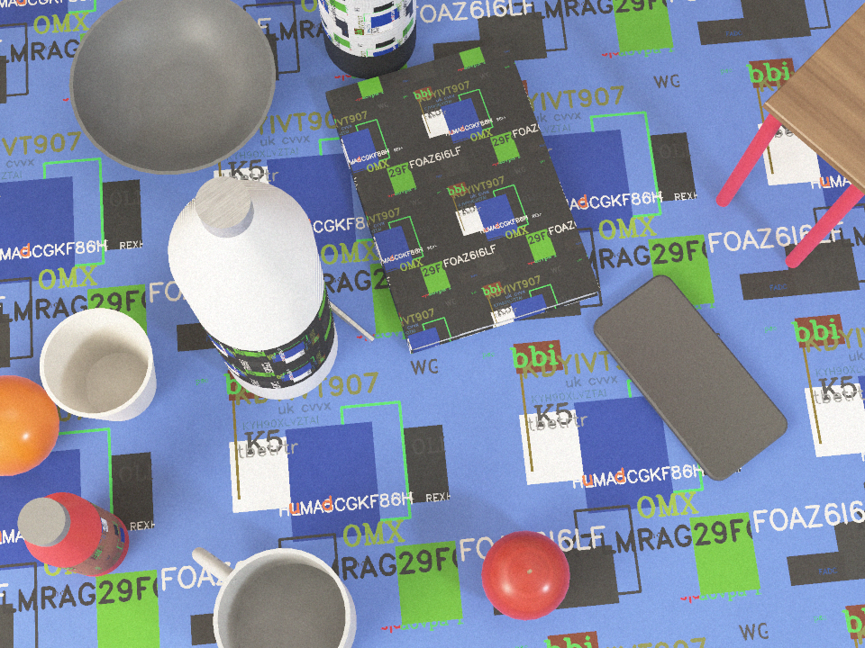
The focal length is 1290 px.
Operator: Which is closer: the spot at pixel [761, 586], the bottle at [256, 285]?
Robot: The bottle at [256, 285].
Operator: Which is closer: the spot at pixel [846, 83], the book at [460, 195]?
Robot: The spot at pixel [846, 83].
Operator: distance camera the spot at pixel [415, 121]
Robot: 103.4 cm.
Operator: Report the depth value at the bowl at [172, 83].
Robot: 105.1 cm.
Operator: In this photo, does the mug at [280, 602] lie less than 42 cm from the point the shot was taken from? Write 1 for yes and 0 for no.
Robot: 0
Operator: How far off is the spot at pixel [84, 94] from whoever took this picture?
Robot: 101.6 cm.
